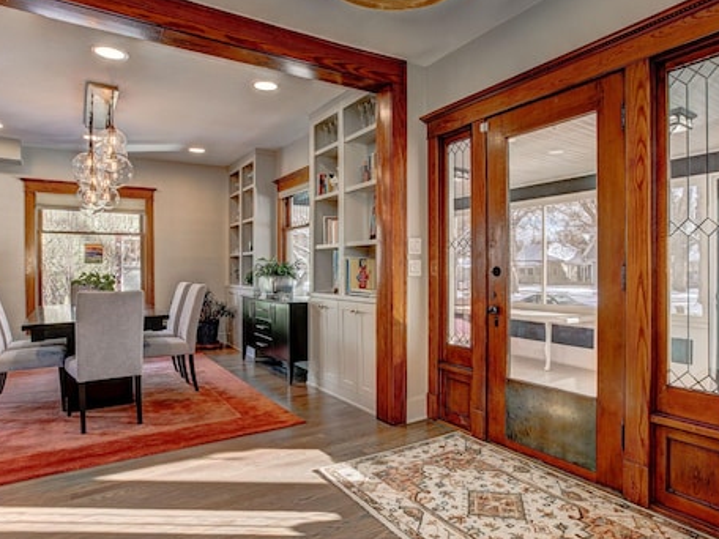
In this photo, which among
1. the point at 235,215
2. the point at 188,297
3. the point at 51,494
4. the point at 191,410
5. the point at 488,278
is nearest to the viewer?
the point at 51,494

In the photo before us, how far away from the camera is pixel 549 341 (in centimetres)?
280

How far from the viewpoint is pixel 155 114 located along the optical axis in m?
5.01

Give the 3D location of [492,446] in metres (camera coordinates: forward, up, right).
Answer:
(3.06, -1.13, 0.86)

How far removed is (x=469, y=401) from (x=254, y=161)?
442 cm

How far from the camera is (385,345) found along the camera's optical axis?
11.7 ft

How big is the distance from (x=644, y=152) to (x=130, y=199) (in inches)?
257

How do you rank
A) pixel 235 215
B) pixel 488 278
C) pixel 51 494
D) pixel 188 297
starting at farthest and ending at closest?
pixel 235 215, pixel 188 297, pixel 488 278, pixel 51 494

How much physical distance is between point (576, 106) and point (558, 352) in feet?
4.51

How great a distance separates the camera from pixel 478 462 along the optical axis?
2.82 metres

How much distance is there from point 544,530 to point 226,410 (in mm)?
2663

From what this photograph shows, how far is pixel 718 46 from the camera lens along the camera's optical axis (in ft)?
6.66

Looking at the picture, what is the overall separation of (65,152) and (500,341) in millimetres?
6202

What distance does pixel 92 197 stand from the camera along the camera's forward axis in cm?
465

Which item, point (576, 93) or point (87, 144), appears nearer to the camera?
point (576, 93)

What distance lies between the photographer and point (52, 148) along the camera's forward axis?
6445 mm

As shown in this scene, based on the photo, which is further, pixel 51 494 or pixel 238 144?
pixel 238 144

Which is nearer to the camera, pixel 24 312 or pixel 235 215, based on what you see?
pixel 24 312

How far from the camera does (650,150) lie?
2.24m

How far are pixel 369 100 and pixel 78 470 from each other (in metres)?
3.36

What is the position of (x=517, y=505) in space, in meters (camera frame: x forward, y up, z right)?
(2.30, -1.14, 0.77)

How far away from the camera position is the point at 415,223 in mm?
3620

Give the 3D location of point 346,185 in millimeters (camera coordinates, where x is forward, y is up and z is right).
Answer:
(4314, 745, -110)
